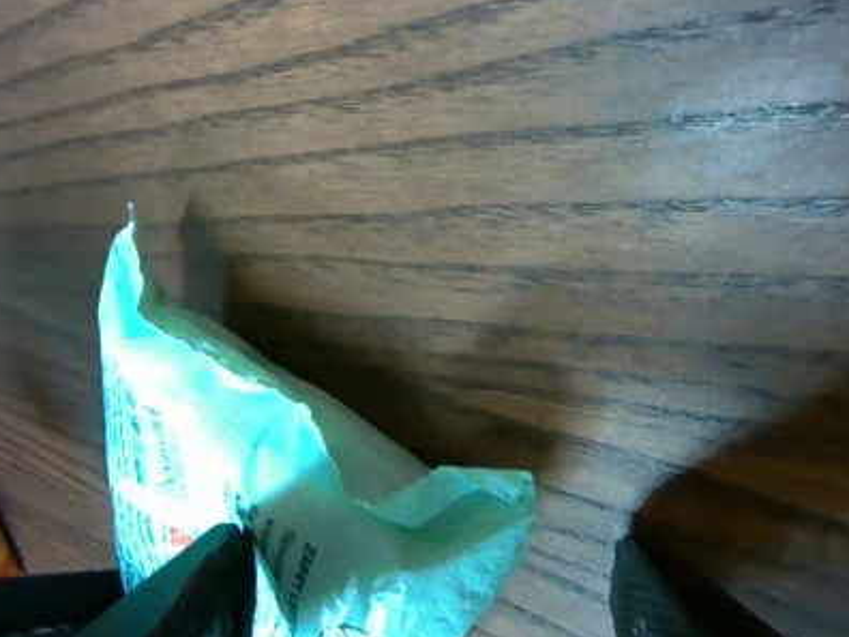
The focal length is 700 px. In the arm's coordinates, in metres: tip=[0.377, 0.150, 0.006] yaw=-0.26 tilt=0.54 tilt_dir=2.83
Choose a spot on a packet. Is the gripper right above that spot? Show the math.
Packet: pixel (391, 539)
Going straight down, the gripper lands at: (438, 564)
Error right in the image ≈ -0.002 m
Error up in the image ≈ 0.009 m
Image right, in the arm's axes = (cos(yaw), sin(yaw)) = (cos(-0.26), sin(-0.26)) = (0.966, -0.257)
Image up, in the arm's axes = (-sin(yaw), cos(yaw)) = (0.257, 0.966)
Move = error right · image right + error up · image up = -0.002 · (0.966, -0.257) + 0.009 · (0.257, 0.966) = (0.000, 0.009) m
Target = tip + move = (0.377, 0.150) + (0.000, 0.009) = (0.377, 0.159) m
Length of the move = √(0.000² + 0.009²) = 0.009 m
Lined up (within 0.02 m)? 0.009 < 0.02, so yes
